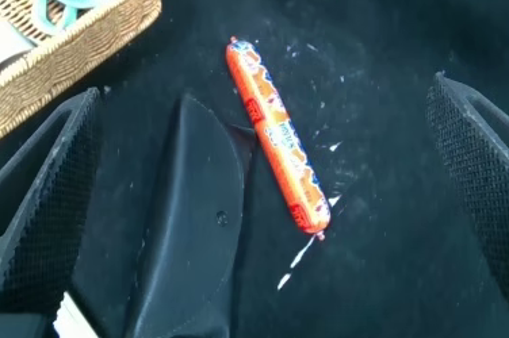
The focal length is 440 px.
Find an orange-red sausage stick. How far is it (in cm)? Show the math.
Location: (270, 118)
Opposite edges: (262, 144), (294, 130)
Span in pixels = √((294 - 262)² + (144 - 130)²) = 35 px
Physical span ≈ 2.7 cm
Distance = focal length × physical span / span in pixels = 440 × 2.7 / 35 = 33.9 cm
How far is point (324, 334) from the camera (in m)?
0.30
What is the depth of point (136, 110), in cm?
34.8
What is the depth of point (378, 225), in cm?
34.8
